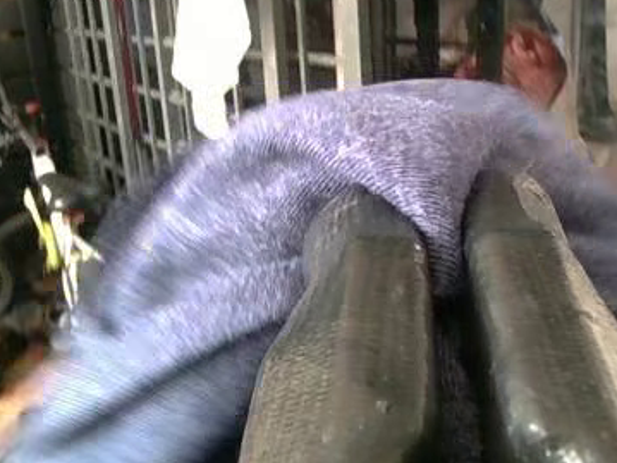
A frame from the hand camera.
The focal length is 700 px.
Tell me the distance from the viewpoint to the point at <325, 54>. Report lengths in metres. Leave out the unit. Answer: 1.073
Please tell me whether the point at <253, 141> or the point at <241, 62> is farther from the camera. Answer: point at <241, 62>
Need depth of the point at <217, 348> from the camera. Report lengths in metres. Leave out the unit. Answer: 0.095
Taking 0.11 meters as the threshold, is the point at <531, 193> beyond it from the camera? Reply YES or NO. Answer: NO
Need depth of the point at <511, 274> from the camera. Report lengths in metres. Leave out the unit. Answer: 0.068
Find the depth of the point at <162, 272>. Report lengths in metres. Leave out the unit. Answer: 0.103
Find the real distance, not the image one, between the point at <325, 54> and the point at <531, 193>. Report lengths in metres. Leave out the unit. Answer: 1.026
